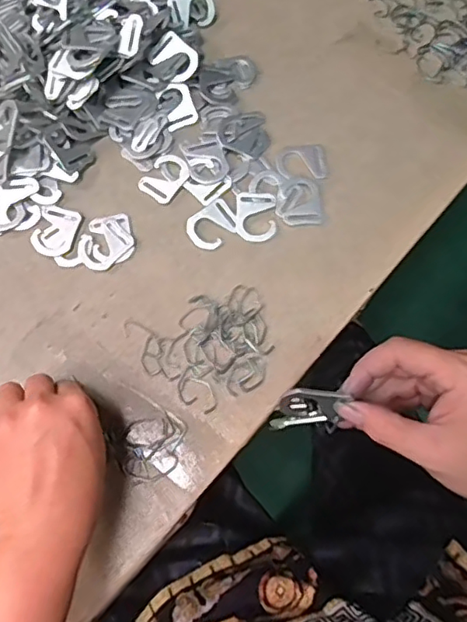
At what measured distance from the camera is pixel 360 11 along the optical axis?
0.56 metres

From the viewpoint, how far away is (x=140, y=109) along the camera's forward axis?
0.50 metres

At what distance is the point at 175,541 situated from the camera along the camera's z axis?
556 millimetres

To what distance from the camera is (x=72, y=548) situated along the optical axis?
34.2 cm

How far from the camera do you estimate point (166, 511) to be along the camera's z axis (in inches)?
16.96

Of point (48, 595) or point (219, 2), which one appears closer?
point (48, 595)

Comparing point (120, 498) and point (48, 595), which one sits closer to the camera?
point (48, 595)

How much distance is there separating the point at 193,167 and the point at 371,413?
0.26 metres

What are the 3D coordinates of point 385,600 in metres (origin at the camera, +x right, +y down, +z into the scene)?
(0.120, 0.228, 0.502)

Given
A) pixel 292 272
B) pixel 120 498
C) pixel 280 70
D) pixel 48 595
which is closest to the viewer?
pixel 48 595

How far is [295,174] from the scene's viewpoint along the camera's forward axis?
49.9 centimetres

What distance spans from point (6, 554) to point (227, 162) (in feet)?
1.09

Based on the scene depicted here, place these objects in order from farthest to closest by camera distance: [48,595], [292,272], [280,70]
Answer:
1. [280,70]
2. [292,272]
3. [48,595]

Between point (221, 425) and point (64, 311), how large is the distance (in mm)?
154

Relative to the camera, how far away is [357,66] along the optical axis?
1.761ft

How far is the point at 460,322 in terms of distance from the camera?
1.40 meters

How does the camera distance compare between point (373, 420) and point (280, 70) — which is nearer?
point (373, 420)

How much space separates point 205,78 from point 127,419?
0.31m

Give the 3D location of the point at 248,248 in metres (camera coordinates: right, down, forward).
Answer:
(0.012, -0.054, 0.481)

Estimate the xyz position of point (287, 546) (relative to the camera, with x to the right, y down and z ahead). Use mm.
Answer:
(45, 194, 516)

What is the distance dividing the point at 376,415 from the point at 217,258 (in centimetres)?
19.4

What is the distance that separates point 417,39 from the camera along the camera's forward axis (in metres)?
0.55

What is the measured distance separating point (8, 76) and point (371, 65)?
1.136 feet
